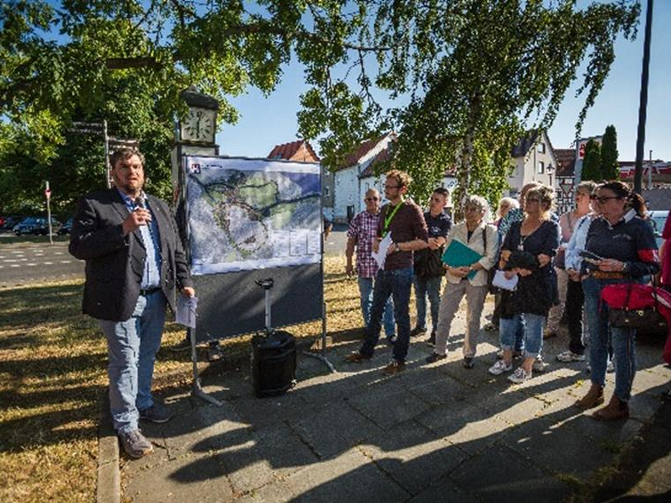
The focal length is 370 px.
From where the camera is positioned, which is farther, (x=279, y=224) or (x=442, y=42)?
(x=442, y=42)

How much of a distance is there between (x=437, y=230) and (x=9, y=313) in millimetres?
8465

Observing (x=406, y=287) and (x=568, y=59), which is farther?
(x=568, y=59)

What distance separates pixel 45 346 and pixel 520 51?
8.85 meters

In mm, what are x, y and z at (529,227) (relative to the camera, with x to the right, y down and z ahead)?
(2145, -270, 4051)

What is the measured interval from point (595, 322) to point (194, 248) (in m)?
4.13

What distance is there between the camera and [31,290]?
10233mm

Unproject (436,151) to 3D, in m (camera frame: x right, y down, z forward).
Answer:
(2.09, -2.06, 7.61)

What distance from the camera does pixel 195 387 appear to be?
4.04 meters

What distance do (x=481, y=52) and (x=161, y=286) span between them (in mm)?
6292

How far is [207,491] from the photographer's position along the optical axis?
2.64 m

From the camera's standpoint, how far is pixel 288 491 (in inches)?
103

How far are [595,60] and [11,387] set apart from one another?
9.75 meters

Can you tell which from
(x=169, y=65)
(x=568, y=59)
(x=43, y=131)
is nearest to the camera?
(x=169, y=65)

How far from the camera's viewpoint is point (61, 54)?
4003mm

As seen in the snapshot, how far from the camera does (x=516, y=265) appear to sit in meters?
3.94

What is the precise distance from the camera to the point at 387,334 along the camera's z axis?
5.41 meters

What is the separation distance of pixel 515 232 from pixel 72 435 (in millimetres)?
4741

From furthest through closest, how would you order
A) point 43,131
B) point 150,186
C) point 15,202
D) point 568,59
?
1. point 15,202
2. point 150,186
3. point 43,131
4. point 568,59

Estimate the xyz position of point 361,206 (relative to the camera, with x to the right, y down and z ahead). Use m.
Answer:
(3.04, -5.26, 43.49)

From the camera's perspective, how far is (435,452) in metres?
2.97

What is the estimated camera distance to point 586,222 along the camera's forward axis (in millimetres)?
4478

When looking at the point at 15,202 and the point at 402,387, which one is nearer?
the point at 402,387
